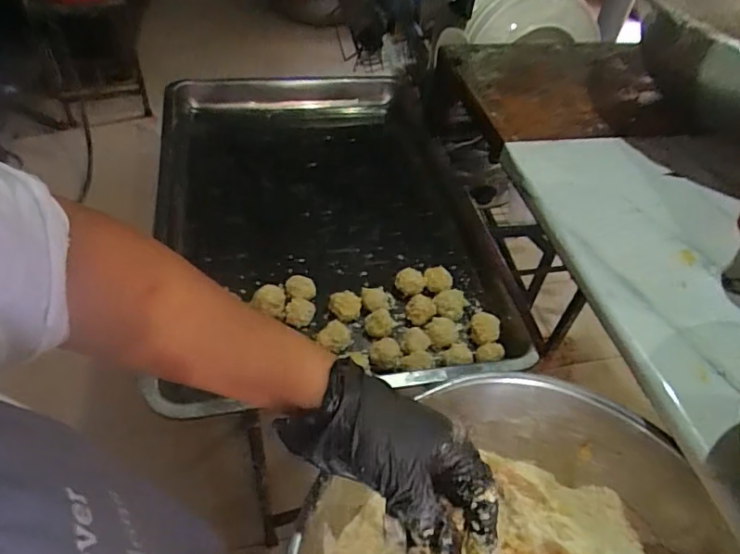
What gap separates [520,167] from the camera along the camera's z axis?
1.880ft

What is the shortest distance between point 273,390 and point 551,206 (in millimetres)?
360

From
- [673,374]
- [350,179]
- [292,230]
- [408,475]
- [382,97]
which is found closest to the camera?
[408,475]

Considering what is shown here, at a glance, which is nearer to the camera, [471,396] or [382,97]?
[471,396]

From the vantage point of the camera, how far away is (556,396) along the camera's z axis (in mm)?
424

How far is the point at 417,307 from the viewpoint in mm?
595

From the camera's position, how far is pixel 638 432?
0.41 m

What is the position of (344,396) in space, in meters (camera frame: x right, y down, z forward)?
(-0.014, 0.067, 0.301)

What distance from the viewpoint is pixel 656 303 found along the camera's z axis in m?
0.45

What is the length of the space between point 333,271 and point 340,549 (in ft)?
1.13

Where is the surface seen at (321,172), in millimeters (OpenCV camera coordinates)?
(-74, -158, 807)

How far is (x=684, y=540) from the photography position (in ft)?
1.30

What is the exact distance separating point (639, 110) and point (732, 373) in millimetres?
420

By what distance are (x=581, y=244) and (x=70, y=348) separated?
0.43 metres

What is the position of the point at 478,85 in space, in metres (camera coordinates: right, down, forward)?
(0.140, -0.246, 0.683)

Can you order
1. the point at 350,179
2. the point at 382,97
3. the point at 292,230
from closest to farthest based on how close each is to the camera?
the point at 292,230, the point at 350,179, the point at 382,97

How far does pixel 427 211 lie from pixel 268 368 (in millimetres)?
445

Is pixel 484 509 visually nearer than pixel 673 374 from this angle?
Yes

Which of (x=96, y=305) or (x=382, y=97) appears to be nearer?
(x=96, y=305)

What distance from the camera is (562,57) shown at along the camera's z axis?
0.77m

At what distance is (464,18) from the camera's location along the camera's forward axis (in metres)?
0.84

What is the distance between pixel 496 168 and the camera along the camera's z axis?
1.18 m

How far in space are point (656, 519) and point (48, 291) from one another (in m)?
0.45
